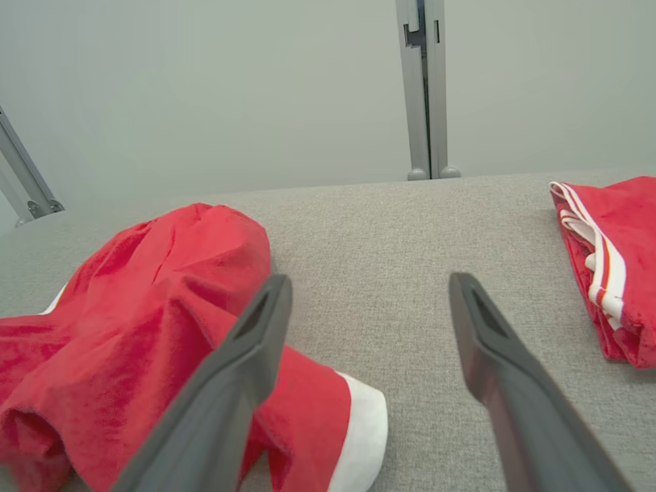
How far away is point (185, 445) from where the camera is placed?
0.211ft

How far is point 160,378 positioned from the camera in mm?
159

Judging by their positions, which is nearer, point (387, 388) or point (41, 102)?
point (387, 388)

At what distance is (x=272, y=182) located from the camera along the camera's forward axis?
3.036ft

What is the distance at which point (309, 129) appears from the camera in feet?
2.740

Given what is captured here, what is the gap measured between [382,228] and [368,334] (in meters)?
0.137

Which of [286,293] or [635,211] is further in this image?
[635,211]

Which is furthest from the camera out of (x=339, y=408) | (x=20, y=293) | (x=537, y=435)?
(x=20, y=293)

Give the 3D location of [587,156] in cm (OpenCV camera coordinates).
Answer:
(48.6, -16.8, 71.3)

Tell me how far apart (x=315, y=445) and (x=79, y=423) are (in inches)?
3.64

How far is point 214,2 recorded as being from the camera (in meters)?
0.748

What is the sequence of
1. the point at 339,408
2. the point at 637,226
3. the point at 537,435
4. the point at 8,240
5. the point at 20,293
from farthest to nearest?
the point at 8,240, the point at 20,293, the point at 637,226, the point at 339,408, the point at 537,435

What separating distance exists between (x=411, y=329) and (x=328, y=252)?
118mm

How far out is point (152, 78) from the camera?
86.3 centimetres

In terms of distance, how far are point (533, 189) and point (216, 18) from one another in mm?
667

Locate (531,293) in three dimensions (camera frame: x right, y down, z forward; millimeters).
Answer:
(139, 33, 262)

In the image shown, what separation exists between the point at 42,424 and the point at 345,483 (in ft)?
0.461

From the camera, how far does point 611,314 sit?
200mm

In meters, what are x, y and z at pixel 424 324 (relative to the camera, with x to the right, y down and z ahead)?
(0.064, 0.052, 0.259)

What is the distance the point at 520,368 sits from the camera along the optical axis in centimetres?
7.4

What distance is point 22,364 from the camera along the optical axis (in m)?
0.243

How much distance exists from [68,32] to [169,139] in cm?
28.1

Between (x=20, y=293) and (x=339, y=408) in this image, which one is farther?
(x=20, y=293)
